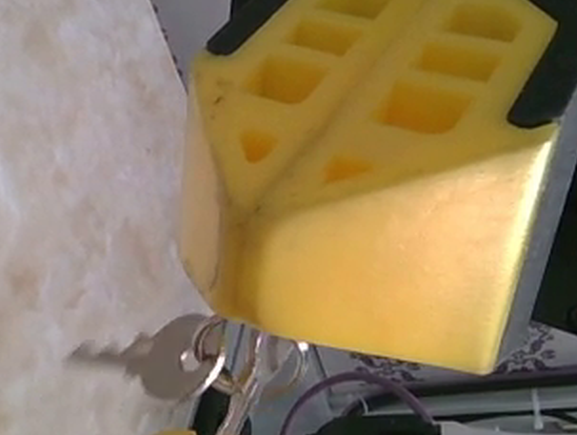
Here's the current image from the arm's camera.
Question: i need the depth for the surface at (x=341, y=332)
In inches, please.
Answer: Approximately 3.6 inches.

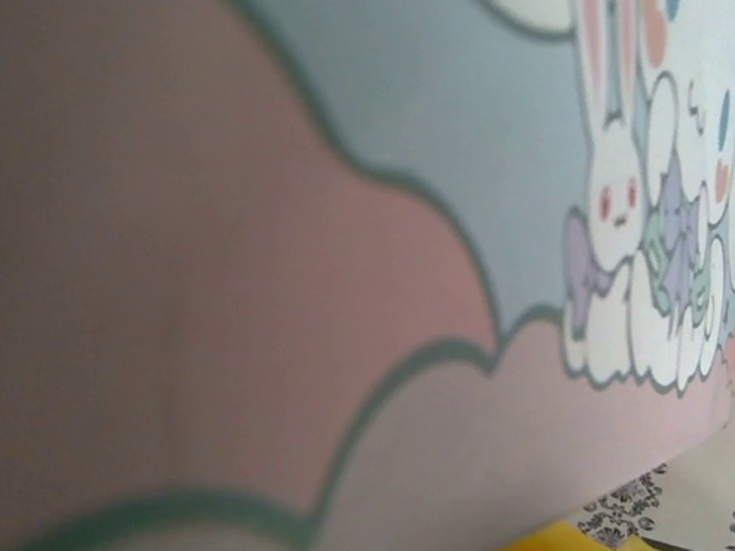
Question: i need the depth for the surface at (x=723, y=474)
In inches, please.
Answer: Approximately 20.6 inches.

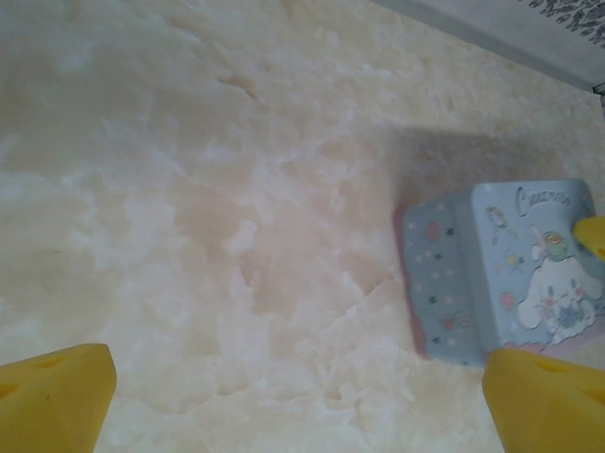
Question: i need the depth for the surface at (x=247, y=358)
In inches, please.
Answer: Approximately 8.8 inches.

